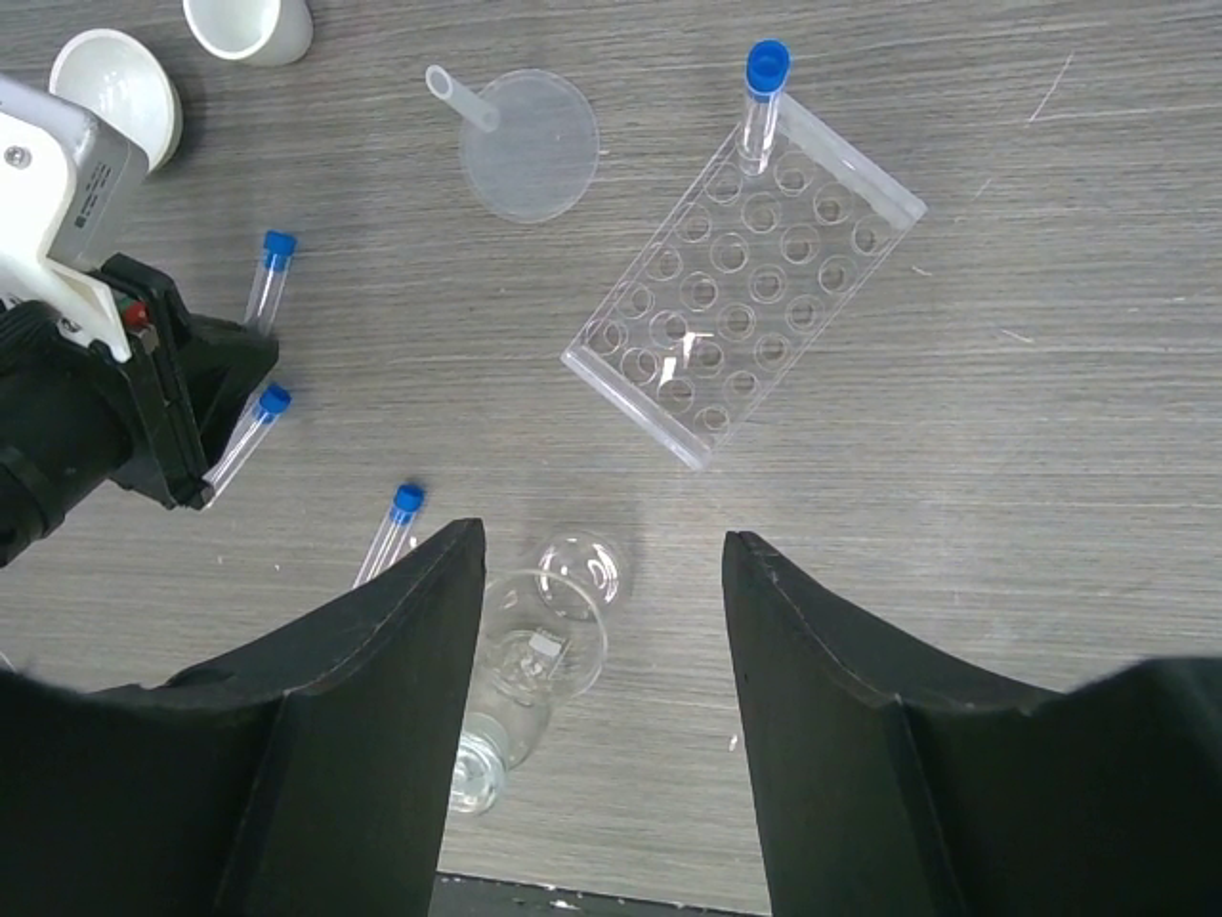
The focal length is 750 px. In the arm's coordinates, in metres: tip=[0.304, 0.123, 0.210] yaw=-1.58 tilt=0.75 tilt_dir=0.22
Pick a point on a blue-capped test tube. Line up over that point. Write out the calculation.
Blue-capped test tube: pixel (770, 56)
Where the gripper would land: (697, 436)
Gap right in the image: about 0.029 m
Gap up in the image: about 0.126 m
Image right, in the arm's axes = (cos(yaw), sin(yaw)) = (cos(-1.58), sin(-1.58)) = (-0.009, -1.000)
Image up, in the arm's axes = (-sin(yaw), cos(yaw)) = (1.000, -0.009)
Move = gap right * image right + gap up * image up = 0.029 * (-0.009, -1.000) + 0.126 * (1.000, -0.009) = (0.126, -0.030) m
Goal = tip + move = (0.304, 0.123) + (0.126, -0.030) = (0.430, 0.093) m
Length of the move = sqrt(0.126^2 + (-0.030)^2) = 0.130 m
Lined up before moving (within 0.02 m)? 0.130 >= 0.02, so no
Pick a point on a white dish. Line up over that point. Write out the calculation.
White dish: pixel (104, 71)
Where the gripper would land: (697, 436)
Gap right in the image: about -0.273 m
Gap up in the image: about 0.163 m
Image right, in the arm's axes = (cos(yaw), sin(yaw)) = (cos(-1.58), sin(-1.58)) = (-0.009, -1.000)
Image up, in the arm's axes = (-sin(yaw), cos(yaw)) = (1.000, -0.009)
Move = gap right * image right + gap up * image up = -0.273 * (-0.009, -1.000) + 0.163 * (1.000, -0.009) = (0.165, 0.272) m
Goal = tip + move = (0.304, 0.123) + (0.165, 0.272) = (0.469, 0.395) m
Length of the move = sqrt(0.165^2 + 0.272^2) = 0.318 m
Lined up before moving (within 0.02 m)? 0.318 >= 0.02, so no
